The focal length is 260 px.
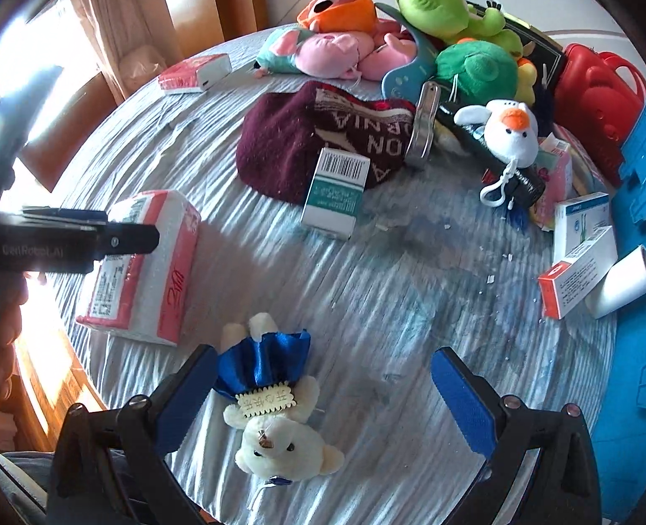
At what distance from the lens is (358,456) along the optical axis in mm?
136

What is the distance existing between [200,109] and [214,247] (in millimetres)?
267

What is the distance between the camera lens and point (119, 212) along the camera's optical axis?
0.542ft

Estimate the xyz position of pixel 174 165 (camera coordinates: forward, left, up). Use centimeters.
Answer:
(25.7, 17.7, 11.8)

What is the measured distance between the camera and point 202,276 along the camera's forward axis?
0.640 ft

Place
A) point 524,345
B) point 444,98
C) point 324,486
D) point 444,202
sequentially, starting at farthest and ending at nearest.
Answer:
1. point 444,98
2. point 444,202
3. point 524,345
4. point 324,486

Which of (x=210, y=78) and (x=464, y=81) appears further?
(x=210, y=78)

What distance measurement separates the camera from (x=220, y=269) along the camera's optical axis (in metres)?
0.197

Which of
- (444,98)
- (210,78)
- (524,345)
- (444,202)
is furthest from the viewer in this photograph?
(210,78)

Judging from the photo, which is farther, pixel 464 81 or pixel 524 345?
pixel 464 81

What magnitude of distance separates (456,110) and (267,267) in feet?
0.853

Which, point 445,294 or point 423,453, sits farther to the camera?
point 445,294

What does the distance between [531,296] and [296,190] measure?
234 mm

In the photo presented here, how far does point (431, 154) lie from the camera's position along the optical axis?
0.250m

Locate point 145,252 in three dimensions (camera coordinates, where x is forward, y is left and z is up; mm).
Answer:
(133, 110, 7)

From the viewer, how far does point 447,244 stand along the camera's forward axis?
20.3cm

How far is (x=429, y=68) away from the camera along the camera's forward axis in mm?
260

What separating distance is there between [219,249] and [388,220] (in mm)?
145

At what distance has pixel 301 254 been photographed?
201 mm

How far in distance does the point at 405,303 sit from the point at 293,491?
162mm

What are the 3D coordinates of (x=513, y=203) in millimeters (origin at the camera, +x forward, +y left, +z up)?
(206, -195, 63)

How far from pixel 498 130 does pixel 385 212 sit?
0.126 metres

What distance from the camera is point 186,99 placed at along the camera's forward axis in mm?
339
